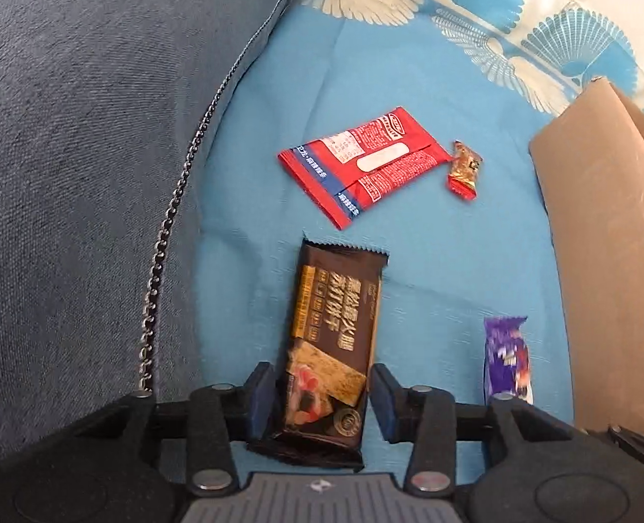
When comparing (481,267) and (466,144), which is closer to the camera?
(481,267)

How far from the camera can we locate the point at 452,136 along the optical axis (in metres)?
0.321

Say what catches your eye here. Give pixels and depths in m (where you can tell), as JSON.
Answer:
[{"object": "grey-blue sofa cushion", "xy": [60, 148], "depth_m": 0.074}, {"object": "purple pack", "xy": [507, 358], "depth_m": 0.189}, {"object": "red flat pack", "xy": [364, 163], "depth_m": 0.252}, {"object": "metal chain", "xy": [167, 227]}, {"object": "dark brown biscuit pack", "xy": [334, 318], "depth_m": 0.173}, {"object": "small red-gold candy", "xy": [464, 168], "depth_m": 0.284}]

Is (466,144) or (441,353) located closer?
(441,353)

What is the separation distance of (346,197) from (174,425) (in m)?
0.186

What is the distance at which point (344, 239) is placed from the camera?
0.232 meters

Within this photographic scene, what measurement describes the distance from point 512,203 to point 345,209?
0.576ft

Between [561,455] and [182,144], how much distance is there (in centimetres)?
18.5

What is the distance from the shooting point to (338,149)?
0.823ft

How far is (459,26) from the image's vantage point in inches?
17.94

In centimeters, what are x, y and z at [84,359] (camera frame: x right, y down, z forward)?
(-7.2, 2.9, 9.3)

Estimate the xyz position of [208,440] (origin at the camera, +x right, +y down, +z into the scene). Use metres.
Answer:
(-0.024, 0.037, 0.069)

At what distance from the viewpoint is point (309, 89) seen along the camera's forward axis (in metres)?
0.294

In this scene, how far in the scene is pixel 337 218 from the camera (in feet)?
0.766

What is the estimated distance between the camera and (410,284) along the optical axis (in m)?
0.229

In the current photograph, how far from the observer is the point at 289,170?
0.789 feet

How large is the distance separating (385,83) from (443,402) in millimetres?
320

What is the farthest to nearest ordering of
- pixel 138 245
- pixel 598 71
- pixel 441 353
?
pixel 598 71 > pixel 441 353 > pixel 138 245
